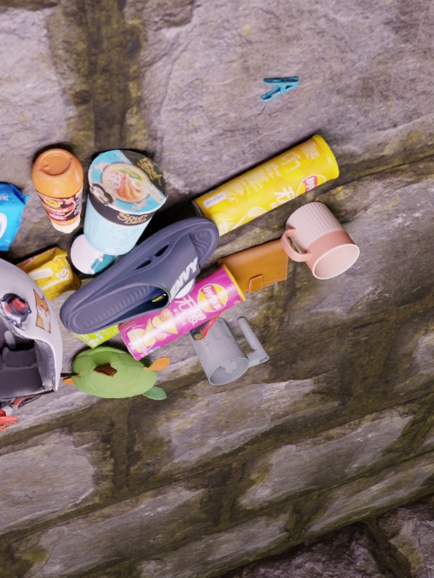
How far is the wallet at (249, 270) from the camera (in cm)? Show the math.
Edge pixels: (219, 262), (281, 239)
Actual size across the line of sight ≈ 11.7 cm
Size in the image = √((281 - 219)² + (262 - 239)²) = 66 px
Focal length ≈ 780 px
Distance from the camera = focal length · actual size / size in the image = 780 · 11.7 / 66 = 138.3 cm
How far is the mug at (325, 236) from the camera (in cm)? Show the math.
Edge pixels: (293, 211), (341, 274)
Actual size across the line of sight ≈ 13.1 cm
Size in the image = √((341 - 293)² + (274 - 211)²) = 79 px
Distance from the camera = focal length · actual size / size in the image = 780 · 13.1 / 79 = 129.3 cm
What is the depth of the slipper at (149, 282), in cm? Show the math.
Edge pixels: (66, 329), (217, 228)
Actual size across the line of sight ≈ 26.5 cm
Size in the image = √((217 - 66)² + (329 - 228)²) = 182 px
Distance from the camera = focal length · actual size / size in the image = 780 · 26.5 / 182 = 113.6 cm
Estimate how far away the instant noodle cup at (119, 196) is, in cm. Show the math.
Edge pixels: (119, 149), (119, 256)
Actual size across the line of sight ≈ 14.8 cm
Size in the image = 256 - 149 = 107 px
Distance from the camera = focal length · actual size / size in the image = 780 · 14.8 / 107 = 107.9 cm
